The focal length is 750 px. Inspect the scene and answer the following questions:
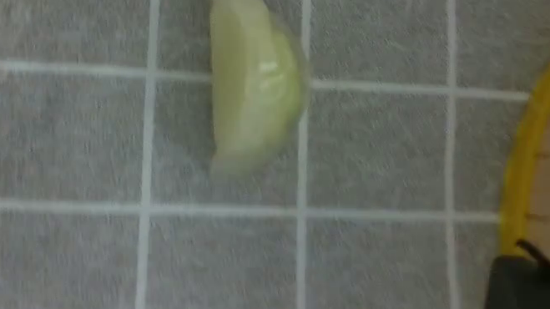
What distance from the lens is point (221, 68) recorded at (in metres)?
0.225

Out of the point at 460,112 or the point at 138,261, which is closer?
the point at 138,261

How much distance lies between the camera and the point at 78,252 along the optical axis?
0.224m

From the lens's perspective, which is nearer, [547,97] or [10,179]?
[10,179]

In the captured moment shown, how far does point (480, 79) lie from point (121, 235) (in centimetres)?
12.7

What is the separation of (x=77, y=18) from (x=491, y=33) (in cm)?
13.6

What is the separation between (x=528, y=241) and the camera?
0.744 ft

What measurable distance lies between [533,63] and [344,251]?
0.092m

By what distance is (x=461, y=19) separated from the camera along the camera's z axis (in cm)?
25.1

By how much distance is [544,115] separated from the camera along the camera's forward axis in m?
0.244

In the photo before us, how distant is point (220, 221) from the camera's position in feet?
0.760

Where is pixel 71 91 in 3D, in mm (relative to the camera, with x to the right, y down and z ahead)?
(-61, -19, 226)

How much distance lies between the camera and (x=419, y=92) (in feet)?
0.809

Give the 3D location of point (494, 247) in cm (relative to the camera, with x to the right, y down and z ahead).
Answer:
(7.1, 3.0, 24.8)

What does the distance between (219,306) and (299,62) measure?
3.15 inches

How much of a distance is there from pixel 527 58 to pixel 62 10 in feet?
0.501

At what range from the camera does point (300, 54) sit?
240 millimetres

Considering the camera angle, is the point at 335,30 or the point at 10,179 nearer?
the point at 10,179

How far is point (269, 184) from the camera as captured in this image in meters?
0.235

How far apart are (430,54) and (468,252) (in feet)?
0.215

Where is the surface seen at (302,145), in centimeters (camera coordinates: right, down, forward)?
(0.9, -0.3, 23.8)
